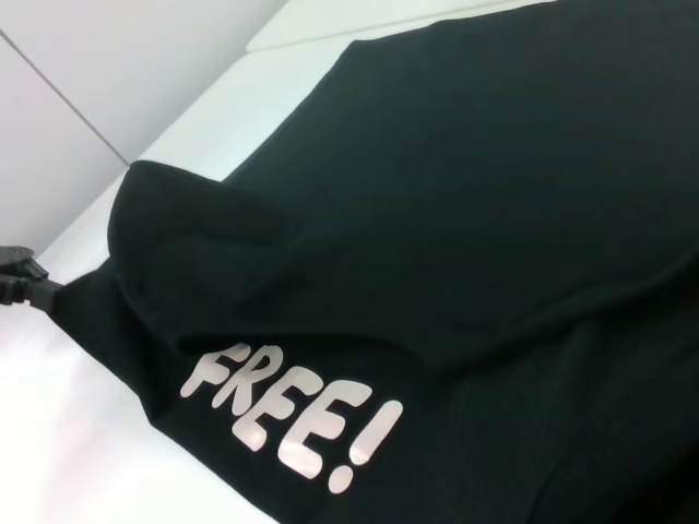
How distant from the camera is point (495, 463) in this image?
0.271m

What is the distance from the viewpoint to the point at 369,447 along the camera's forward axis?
1.021ft

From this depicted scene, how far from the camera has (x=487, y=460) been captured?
27.4 centimetres

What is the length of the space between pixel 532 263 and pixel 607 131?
0.098 metres

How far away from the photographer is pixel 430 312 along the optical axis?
356 mm

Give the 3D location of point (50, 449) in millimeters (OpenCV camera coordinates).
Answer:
(-215, 131, 471)

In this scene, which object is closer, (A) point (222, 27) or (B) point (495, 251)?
(B) point (495, 251)

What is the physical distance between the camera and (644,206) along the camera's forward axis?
325 mm

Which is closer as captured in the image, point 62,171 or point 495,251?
point 495,251

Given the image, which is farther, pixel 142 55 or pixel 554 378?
pixel 142 55

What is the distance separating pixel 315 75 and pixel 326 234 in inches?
11.80

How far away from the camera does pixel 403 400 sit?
321 millimetres

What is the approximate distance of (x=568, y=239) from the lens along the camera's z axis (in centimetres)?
33.8

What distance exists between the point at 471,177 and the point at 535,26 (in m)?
0.165

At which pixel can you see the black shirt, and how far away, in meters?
(459, 209), 0.403 meters

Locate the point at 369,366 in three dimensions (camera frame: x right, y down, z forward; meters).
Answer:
(0.007, 0.055, 0.352)

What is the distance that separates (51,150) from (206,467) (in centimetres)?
64.8

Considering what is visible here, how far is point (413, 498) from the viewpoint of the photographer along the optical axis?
28.0 centimetres
